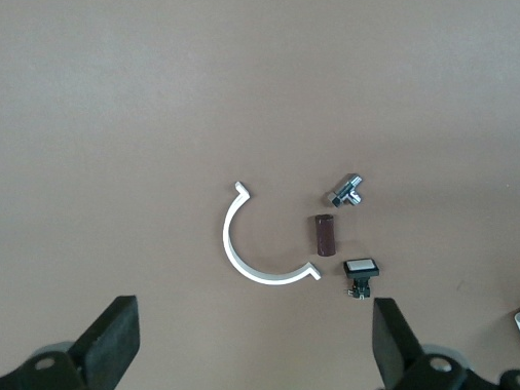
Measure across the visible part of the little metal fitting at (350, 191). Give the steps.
True span ≈ 5.5 cm
Edges: (335, 205), (361, 182)
Apparent span = √((361 − 335)² + (205 − 182)²) = 35 px
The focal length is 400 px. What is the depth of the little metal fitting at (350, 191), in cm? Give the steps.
Depth = focal length × true span ÷ apparent span = 400 × 5.5 ÷ 35 = 62.9 cm
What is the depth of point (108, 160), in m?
0.60
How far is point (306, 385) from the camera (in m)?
0.68
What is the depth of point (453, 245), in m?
0.66
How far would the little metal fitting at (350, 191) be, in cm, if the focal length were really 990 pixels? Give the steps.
Depth = focal length × true span ÷ apparent span = 990 × 5.5 ÷ 35 = 155.6 cm
